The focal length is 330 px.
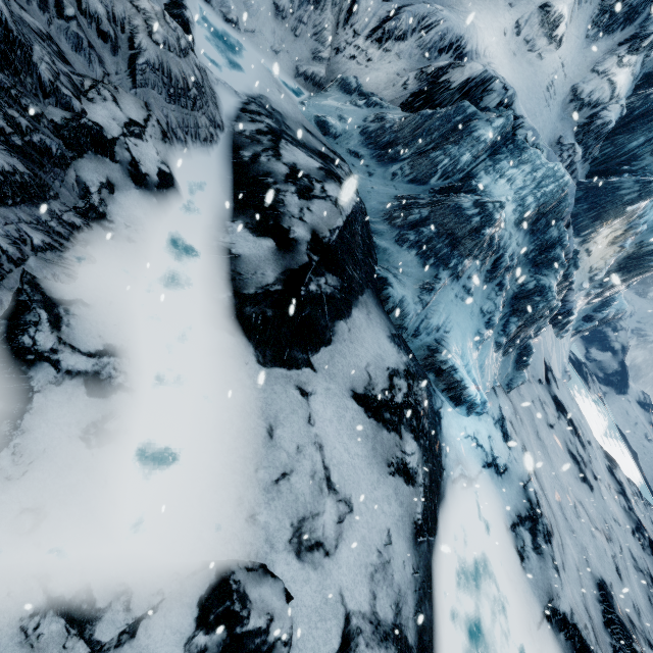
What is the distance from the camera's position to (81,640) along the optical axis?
2.63m

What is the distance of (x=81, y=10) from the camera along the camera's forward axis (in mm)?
4883

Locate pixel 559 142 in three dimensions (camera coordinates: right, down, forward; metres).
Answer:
(13.34, -10.54, 18.69)

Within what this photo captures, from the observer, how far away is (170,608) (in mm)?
3201

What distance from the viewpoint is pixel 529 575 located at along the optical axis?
8.48 metres

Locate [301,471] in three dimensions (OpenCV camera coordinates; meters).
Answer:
(-0.36, 2.08, 4.68)

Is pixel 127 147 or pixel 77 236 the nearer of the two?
pixel 77 236

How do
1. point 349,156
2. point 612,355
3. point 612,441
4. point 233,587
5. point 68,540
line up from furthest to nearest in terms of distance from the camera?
point 612,355, point 612,441, point 349,156, point 233,587, point 68,540

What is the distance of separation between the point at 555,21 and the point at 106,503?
27.0 meters

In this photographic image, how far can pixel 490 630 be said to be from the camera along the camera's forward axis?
688cm

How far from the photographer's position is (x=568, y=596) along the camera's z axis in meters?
9.15

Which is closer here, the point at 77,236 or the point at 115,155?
the point at 77,236

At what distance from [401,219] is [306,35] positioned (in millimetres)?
7671

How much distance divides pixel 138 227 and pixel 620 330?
212ft

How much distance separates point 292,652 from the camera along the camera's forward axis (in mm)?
3688

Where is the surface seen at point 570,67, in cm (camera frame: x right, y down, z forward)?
(1404, -1487, 1877)

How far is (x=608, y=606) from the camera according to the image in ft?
35.8

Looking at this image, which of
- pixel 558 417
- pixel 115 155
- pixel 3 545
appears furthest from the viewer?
pixel 558 417

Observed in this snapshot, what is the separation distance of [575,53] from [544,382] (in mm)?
18954

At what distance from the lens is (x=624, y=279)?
77.2 ft

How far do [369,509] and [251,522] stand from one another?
199 centimetres

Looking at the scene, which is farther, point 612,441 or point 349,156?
point 612,441

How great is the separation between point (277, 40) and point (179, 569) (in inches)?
562
